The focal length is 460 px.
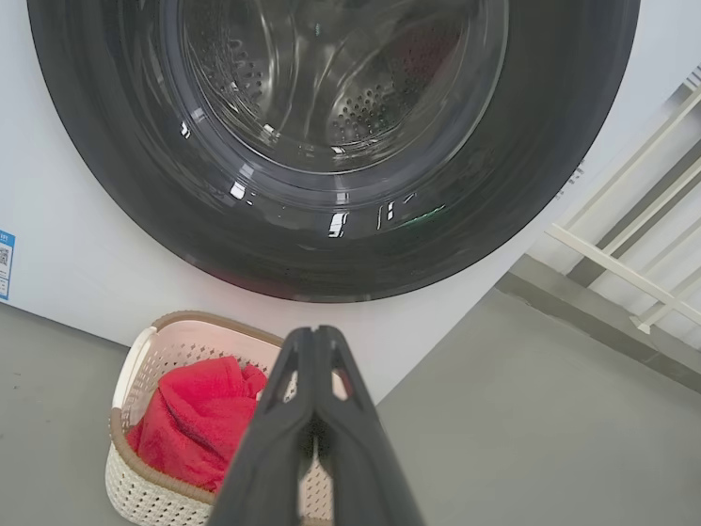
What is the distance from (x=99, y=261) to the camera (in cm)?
54.0

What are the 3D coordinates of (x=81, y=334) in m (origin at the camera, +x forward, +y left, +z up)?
(0.624, 0.385, -0.103)

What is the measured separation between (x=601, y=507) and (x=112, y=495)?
1.001 meters

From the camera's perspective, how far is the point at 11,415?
49.3cm

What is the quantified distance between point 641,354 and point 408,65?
5.835 feet

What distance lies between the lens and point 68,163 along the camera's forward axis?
47.2 cm

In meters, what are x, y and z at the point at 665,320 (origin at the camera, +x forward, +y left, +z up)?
(1.926, -1.293, -0.240)

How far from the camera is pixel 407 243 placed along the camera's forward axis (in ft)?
1.667

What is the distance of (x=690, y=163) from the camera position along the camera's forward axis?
5.487 ft

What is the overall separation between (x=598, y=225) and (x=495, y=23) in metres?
1.601

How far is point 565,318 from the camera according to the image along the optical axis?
1735 mm

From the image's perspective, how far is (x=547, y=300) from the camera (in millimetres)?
1696

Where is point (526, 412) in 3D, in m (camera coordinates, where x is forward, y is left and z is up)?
(1.117, -0.431, -0.368)

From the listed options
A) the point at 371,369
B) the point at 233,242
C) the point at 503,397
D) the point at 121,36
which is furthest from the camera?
the point at 503,397

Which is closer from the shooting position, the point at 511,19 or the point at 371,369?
the point at 511,19

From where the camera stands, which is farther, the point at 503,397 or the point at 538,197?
the point at 503,397

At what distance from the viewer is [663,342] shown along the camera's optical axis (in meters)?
1.879

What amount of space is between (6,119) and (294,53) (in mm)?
301

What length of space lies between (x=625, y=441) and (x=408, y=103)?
123.5cm

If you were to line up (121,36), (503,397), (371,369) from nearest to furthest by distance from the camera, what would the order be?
(121,36)
(371,369)
(503,397)

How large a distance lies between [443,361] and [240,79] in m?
0.817

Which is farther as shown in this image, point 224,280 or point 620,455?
point 620,455

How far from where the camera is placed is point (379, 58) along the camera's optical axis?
0.472 m
